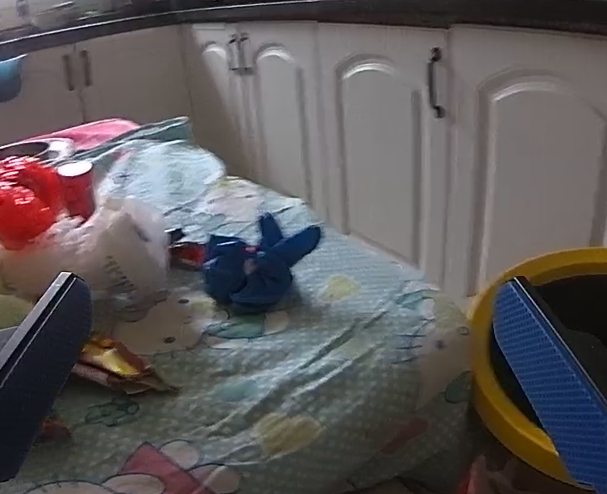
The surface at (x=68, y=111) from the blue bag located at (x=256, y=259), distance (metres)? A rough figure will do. approximately 1.50 m
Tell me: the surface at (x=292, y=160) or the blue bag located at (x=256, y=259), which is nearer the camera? the blue bag located at (x=256, y=259)
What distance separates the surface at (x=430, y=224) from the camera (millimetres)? approximately 991 mm
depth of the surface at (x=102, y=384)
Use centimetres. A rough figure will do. approximately 26 cm
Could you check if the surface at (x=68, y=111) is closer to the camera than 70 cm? no
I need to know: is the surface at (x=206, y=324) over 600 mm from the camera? no
